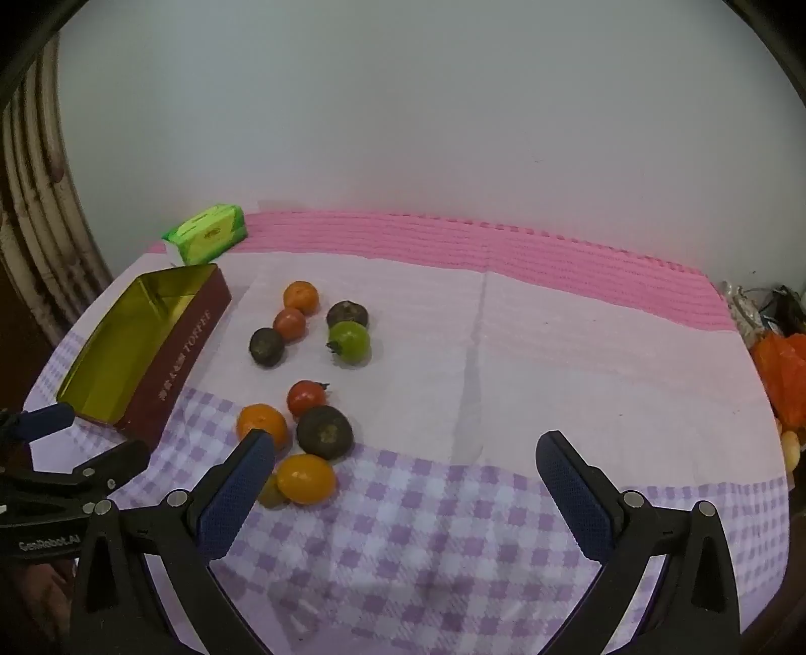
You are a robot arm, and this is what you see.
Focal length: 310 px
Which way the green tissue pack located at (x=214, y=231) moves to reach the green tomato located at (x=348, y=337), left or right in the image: right.
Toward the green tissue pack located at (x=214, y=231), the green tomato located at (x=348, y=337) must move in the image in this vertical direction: up.
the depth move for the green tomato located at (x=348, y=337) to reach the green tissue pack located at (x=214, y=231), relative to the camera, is farther
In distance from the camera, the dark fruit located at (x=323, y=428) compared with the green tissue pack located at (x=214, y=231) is closer.
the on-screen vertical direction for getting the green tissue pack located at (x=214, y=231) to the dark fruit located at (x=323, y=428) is down
